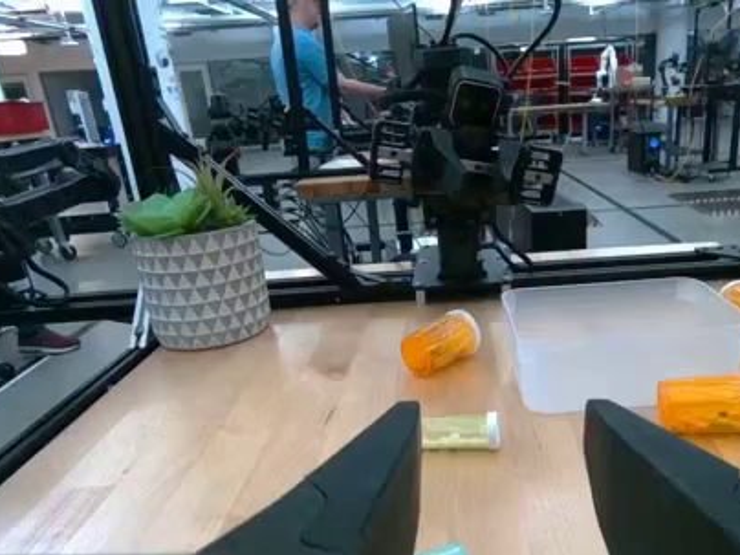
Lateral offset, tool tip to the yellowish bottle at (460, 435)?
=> Left 8 mm
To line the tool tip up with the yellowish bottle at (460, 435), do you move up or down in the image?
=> Down
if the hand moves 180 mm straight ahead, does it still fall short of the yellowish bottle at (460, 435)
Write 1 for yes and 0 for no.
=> 1
